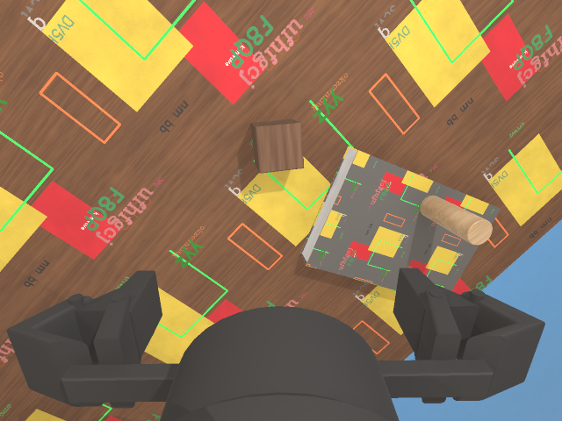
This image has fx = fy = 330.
1. Need to know the nearer one: the cube at x=277, y=146 or point x=406, y=264. Use a full sentence.
Checking the cube at x=277, y=146 against point x=406, y=264, the one with less depth is the cube at x=277, y=146.
2. How far into the scene is the cylinder at x=457, y=220, counting from the camera? [inches] Roughly is fine. Use a full sentence.
The cylinder at x=457, y=220 has a depth from the camera of 13 in.
3. Give me the range from the camera to the book at x=387, y=225. [inches] Roughly is fine. Use a full sentence.
The book at x=387, y=225 lies at roughly 15 in from the camera.
